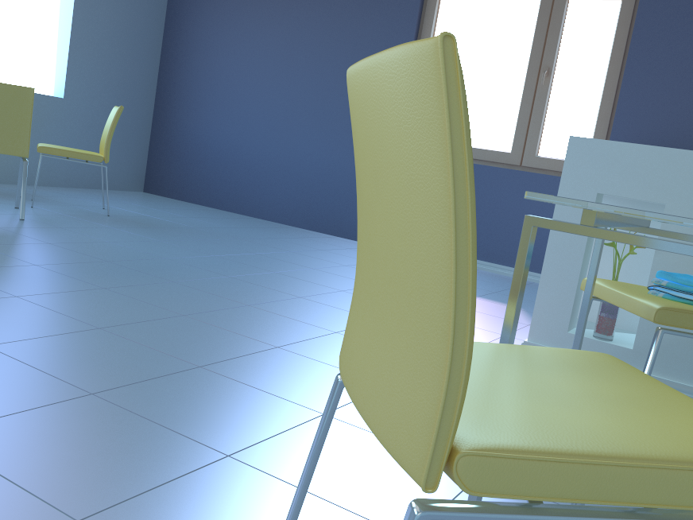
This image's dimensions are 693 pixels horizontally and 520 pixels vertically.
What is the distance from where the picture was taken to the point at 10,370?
1592 mm

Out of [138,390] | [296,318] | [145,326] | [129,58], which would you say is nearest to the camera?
[138,390]

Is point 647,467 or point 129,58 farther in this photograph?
point 129,58

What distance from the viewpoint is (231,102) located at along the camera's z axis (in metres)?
5.94

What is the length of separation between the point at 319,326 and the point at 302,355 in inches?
15.8

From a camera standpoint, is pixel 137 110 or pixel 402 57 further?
pixel 137 110

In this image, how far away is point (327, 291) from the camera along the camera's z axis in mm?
3180

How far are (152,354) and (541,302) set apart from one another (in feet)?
4.51

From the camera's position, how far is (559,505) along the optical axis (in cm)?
64

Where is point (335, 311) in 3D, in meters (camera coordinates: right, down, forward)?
(-0.04, 0.20, 2.80)

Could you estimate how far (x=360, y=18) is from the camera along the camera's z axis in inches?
209

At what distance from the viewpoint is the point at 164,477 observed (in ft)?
4.02

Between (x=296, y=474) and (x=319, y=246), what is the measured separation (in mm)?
3445

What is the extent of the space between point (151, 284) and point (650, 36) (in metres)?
3.39

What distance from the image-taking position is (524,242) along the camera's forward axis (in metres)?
1.11

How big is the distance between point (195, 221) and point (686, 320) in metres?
3.79

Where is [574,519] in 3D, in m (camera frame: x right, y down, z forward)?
(0.20, 0.23, 0.62)

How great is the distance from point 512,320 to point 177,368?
3.24ft

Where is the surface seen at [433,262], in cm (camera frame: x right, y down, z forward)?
(7, 0, 60)

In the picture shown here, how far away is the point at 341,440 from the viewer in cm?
152

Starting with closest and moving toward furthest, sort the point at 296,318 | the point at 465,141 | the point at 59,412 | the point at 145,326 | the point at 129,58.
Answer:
1. the point at 465,141
2. the point at 59,412
3. the point at 145,326
4. the point at 296,318
5. the point at 129,58

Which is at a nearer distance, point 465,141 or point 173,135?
point 465,141

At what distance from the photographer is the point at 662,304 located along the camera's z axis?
65.8 inches
